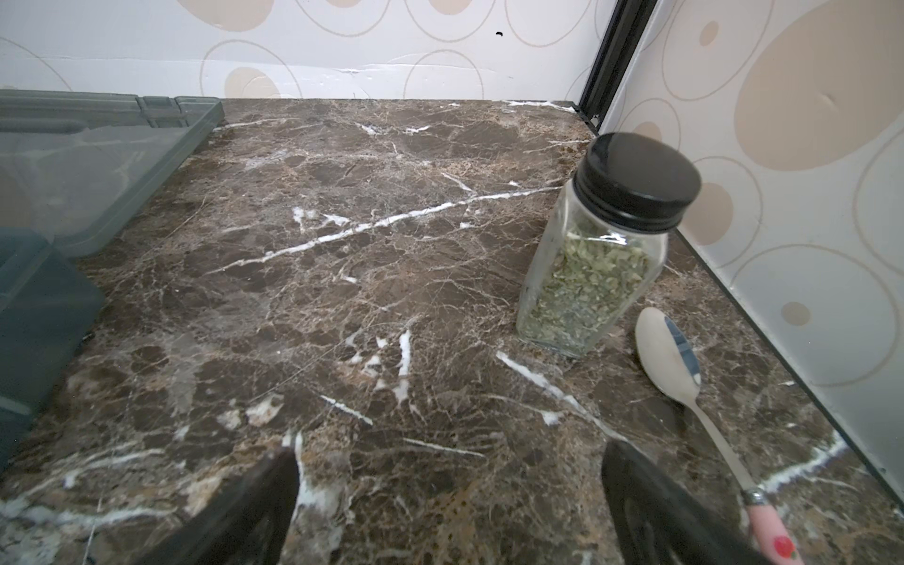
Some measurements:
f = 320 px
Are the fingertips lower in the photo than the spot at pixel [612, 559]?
no
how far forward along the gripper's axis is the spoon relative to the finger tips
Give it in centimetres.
roughly 7.9 cm
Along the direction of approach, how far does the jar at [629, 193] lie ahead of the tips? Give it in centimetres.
roughly 4.7 cm
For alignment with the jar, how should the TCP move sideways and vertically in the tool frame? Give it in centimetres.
6.2 cm to the right, then 6.3 cm up
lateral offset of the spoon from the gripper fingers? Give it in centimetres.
12.6 cm to the right
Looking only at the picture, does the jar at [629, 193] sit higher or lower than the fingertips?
higher
